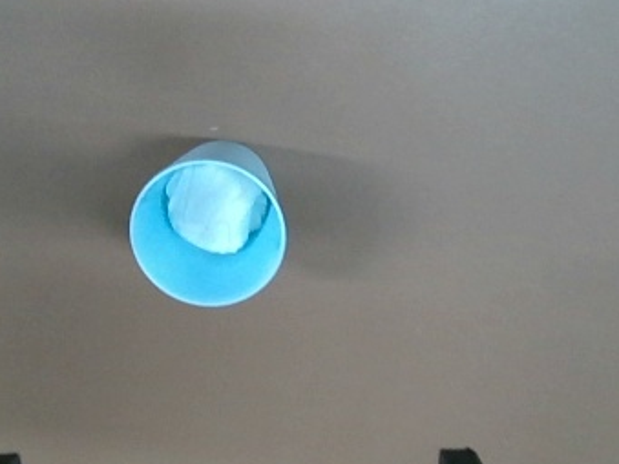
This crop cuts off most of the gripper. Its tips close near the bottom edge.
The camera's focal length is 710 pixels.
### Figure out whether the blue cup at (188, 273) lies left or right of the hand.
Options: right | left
left

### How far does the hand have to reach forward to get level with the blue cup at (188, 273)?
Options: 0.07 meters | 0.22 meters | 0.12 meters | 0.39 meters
0.22 meters

